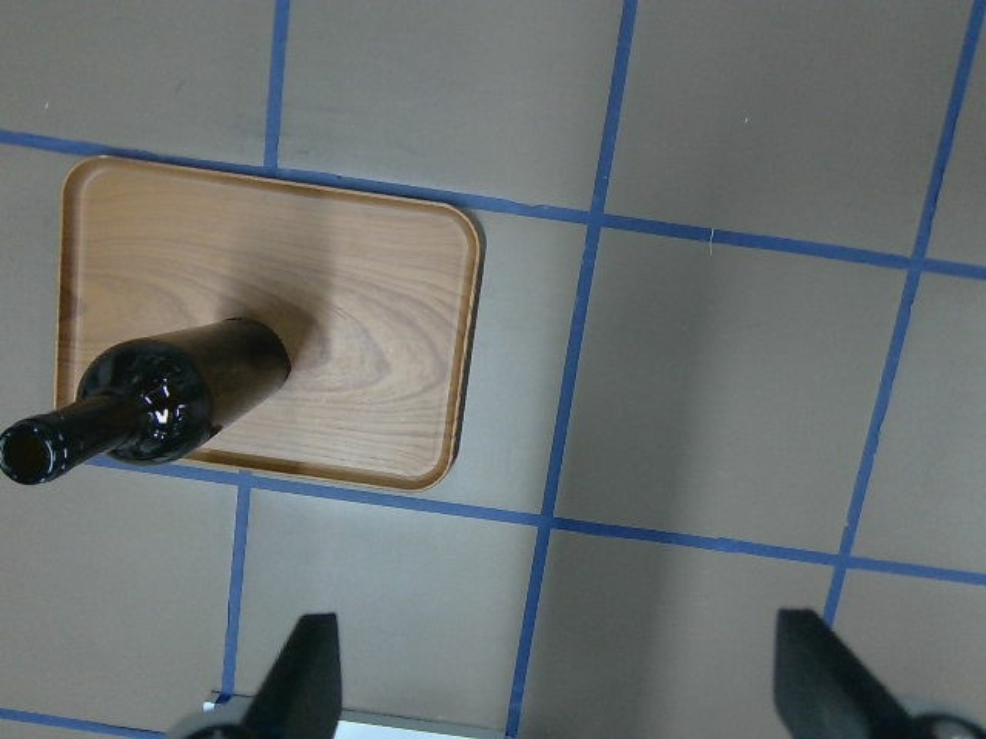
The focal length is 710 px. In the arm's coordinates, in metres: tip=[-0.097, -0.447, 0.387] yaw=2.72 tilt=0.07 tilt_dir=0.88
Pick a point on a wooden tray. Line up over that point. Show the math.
Wooden tray: at (364, 280)
Where the gripper would land: (522, 359)
Gap right in the image ≈ -0.119 m
Gap up in the image ≈ 0.061 m
Image right, in the arm's axes = (cos(yaw), sin(yaw)) = (cos(2.72), sin(2.72)) = (-0.912, 0.409)
Image up, in the arm's axes = (-sin(yaw), cos(yaw)) = (-0.409, -0.912)
Move = gap right · image right + gap up · image up = -0.119 · (-0.912, 0.409) + 0.061 · (-0.409, -0.912) = (0.084, -0.104) m
New position = tip + move = (-0.097, -0.447) + (0.084, -0.104) = (-0.013, -0.551) m
Distance to move = √(0.084² + (-0.104)²) = 0.134 m
Already lined up (within 0.02 m)? 0.134 ≥ 0.02, so no
